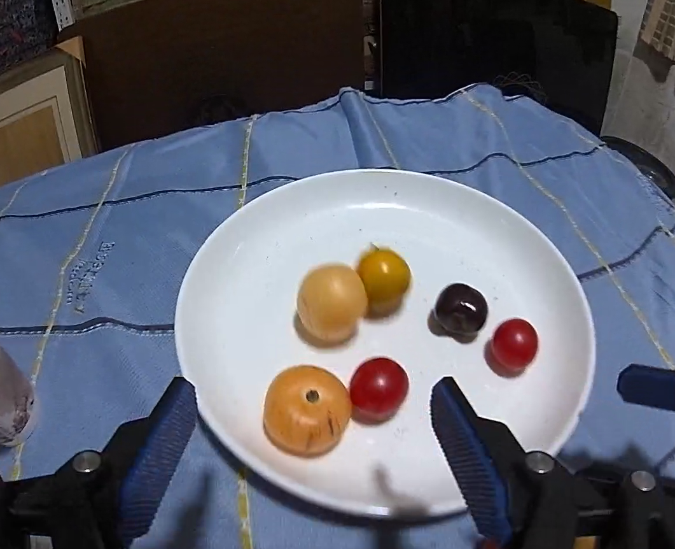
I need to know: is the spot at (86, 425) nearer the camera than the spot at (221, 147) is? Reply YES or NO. YES
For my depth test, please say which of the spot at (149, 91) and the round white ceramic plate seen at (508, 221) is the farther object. the spot at (149, 91)
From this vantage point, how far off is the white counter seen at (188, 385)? I don't see any white counter in this image.
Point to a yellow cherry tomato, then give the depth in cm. (384, 278), 22.6 cm
